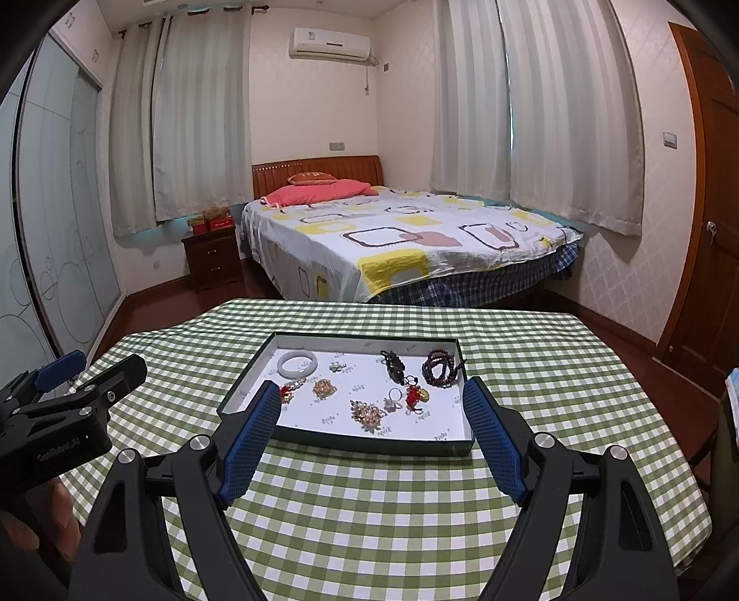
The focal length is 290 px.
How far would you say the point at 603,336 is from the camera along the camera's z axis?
126.3cm

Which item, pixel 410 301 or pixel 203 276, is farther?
pixel 203 276

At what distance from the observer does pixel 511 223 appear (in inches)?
50.35

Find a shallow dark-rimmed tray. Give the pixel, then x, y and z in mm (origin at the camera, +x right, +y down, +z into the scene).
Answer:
(369, 446), at (-1, 169, 302)

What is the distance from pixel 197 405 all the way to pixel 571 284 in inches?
76.22

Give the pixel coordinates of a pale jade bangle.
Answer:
[298, 363]

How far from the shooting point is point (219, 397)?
0.399 meters

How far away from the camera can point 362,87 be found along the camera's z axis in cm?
252.8

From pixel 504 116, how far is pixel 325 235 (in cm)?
153.9

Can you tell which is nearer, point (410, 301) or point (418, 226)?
point (410, 301)

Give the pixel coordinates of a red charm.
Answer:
(415, 397)

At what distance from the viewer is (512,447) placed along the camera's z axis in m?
0.075

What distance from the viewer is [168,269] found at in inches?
86.45

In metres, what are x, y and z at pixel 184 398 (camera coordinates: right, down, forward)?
(-0.315, 0.163, 0.390)

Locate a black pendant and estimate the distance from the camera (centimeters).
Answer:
(393,362), 45.7 centimeters

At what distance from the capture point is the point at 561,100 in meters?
1.063

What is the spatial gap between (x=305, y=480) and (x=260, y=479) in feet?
0.183

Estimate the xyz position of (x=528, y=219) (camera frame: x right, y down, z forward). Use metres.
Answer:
(0.901, -0.469, 1.402)

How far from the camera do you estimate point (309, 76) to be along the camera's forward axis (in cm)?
220.9

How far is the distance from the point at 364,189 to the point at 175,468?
8.311 ft

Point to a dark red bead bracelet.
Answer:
[441, 369]

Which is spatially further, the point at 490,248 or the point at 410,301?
the point at 490,248
